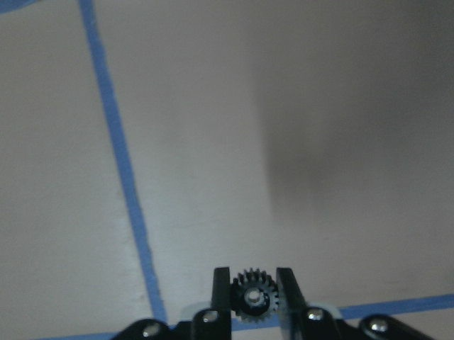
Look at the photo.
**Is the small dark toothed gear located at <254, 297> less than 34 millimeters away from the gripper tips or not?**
yes

